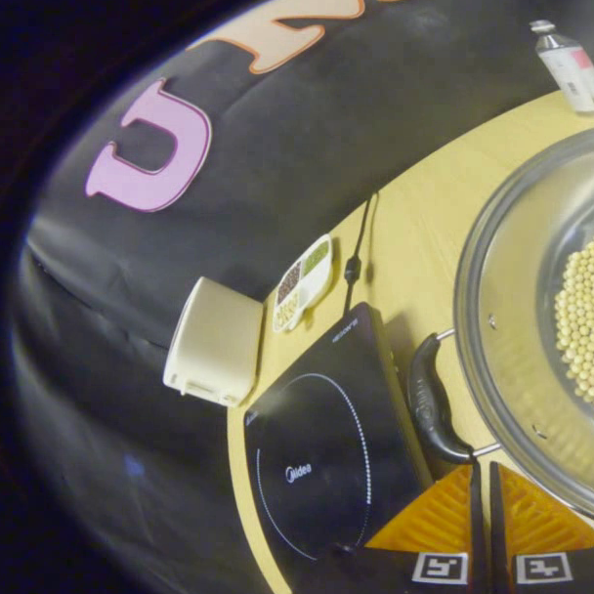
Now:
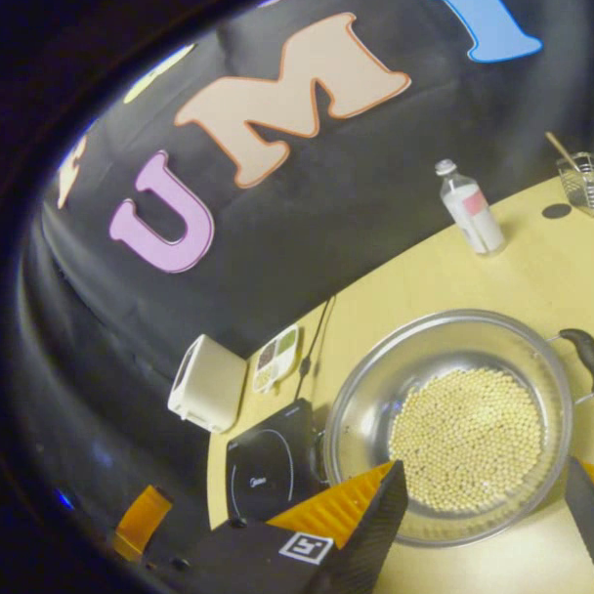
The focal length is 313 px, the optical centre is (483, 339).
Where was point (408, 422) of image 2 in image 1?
[587, 299]
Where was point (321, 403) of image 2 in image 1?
[396, 311]
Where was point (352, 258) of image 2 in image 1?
[401, 144]
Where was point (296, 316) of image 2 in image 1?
[324, 228]
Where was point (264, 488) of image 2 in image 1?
[310, 481]
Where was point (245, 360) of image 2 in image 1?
[260, 302]
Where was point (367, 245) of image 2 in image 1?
[422, 127]
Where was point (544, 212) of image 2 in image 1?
out of view
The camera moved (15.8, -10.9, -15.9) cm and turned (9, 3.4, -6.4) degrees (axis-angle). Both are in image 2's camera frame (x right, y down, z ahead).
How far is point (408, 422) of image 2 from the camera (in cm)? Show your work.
Same point in image 1: (587, 299)
Lens distortion: too large to triangulate
Depth: about 37.5 cm
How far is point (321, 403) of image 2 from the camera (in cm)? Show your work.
Same point in image 1: (396, 311)
Lens distortion: too large to triangulate
Depth: about 46.4 cm
